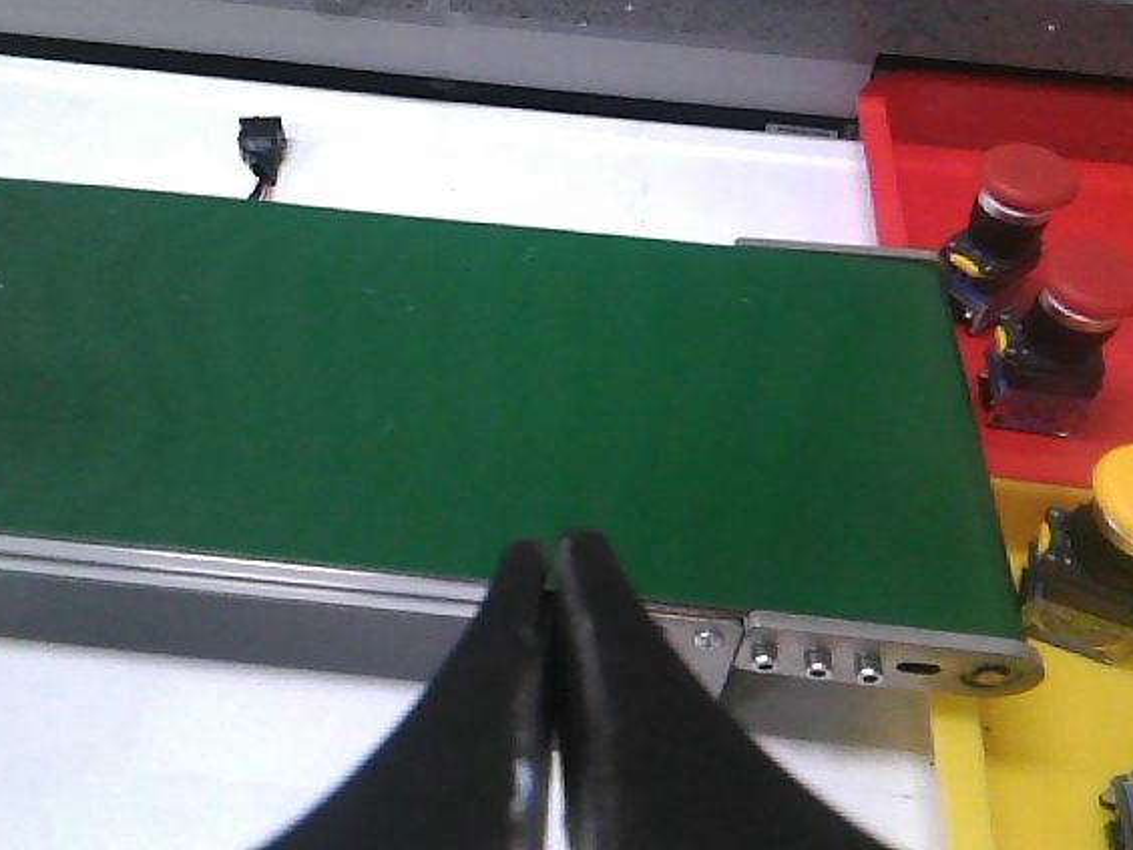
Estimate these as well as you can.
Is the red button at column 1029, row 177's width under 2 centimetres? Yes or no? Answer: No
